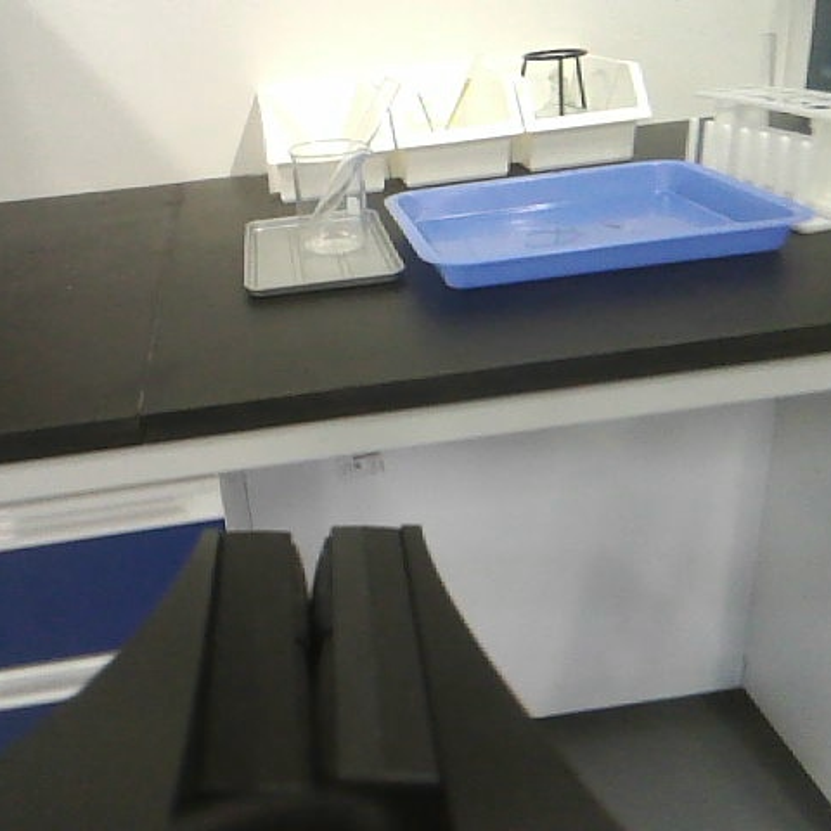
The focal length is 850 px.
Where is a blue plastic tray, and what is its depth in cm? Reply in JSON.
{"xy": [520, 229], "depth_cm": 86.4}
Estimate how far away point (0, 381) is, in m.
0.64
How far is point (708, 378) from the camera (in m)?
0.60
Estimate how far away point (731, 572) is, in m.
1.16
